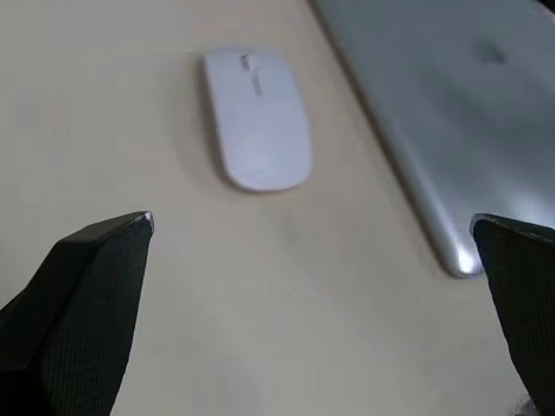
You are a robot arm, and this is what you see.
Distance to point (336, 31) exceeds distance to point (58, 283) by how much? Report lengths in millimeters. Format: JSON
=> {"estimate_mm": 276}
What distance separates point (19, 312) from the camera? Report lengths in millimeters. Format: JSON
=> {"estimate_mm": 65}
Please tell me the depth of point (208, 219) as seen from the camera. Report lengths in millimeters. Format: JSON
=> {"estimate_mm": 252}
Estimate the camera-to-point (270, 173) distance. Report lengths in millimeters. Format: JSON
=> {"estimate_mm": 270}
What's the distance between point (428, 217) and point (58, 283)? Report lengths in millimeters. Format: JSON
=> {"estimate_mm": 249}
